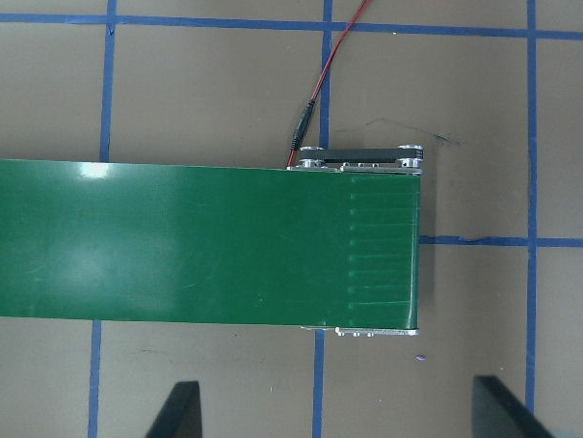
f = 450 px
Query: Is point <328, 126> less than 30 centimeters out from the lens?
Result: nope
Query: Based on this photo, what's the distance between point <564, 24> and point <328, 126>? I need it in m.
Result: approximately 0.302 meters
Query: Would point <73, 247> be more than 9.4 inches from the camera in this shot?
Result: yep
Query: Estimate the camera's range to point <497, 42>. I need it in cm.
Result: approximately 51.0 centimeters
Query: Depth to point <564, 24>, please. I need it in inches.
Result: approximately 20.1 inches
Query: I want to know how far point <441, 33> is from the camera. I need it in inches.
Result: approximately 20.1 inches
